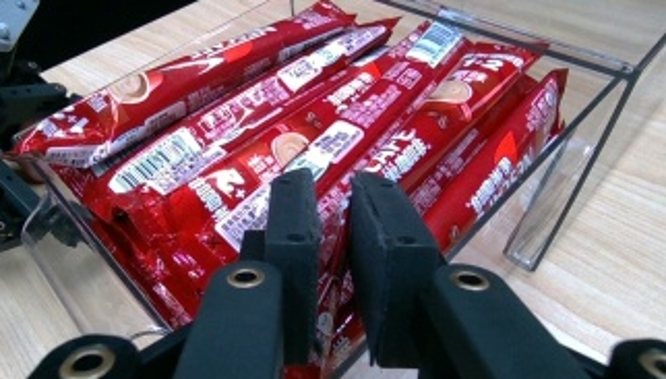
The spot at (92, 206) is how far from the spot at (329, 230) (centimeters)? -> 9.0 centimeters
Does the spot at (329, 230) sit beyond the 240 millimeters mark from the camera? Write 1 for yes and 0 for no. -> 0
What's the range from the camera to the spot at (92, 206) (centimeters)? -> 14.2 centimeters
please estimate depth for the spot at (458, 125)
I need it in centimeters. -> 13.9 centimeters
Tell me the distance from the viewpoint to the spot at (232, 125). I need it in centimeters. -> 16.2 centimeters
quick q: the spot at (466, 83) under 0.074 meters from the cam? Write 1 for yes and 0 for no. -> 0
